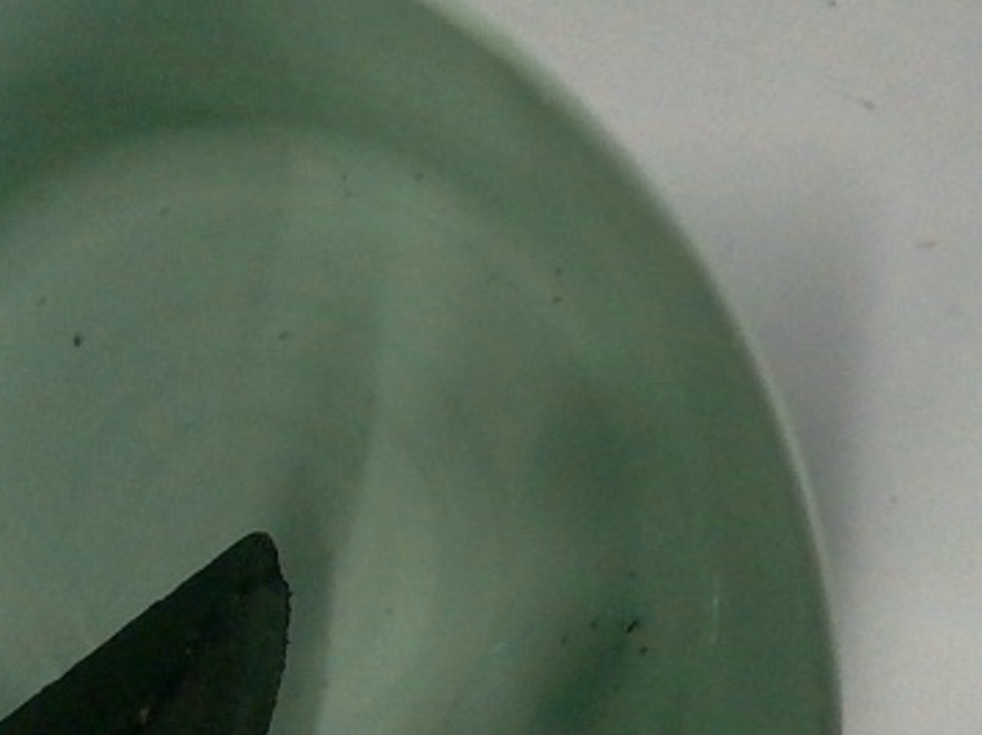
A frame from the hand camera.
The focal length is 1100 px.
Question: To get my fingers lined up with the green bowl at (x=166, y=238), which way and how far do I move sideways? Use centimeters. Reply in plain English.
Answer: The side offset from the fingertips to the green bowl at (x=166, y=238) works out to 6.1 cm left.

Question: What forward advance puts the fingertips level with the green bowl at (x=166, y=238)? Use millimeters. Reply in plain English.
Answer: In the pointing direction, the distance still to close between the jaws and the green bowl at (x=166, y=238) is 31 mm.

